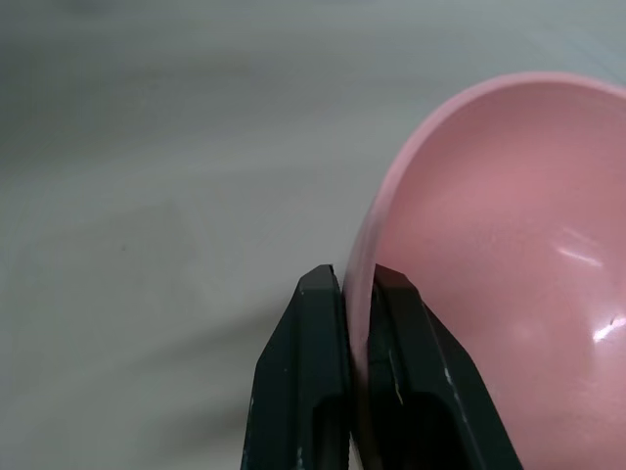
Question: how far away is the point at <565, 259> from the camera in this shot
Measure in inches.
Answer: 5.3 inches, roughly.

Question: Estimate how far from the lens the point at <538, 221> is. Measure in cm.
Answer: 12.9 centimetres.

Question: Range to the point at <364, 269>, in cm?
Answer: It's roughly 7.4 centimetres from the lens.

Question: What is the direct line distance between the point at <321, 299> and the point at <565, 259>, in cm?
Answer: About 10.8 centimetres, straight-line.

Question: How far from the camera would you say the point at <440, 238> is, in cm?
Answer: Depth: 11.7 centimetres.

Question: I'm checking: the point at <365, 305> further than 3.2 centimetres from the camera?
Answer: yes

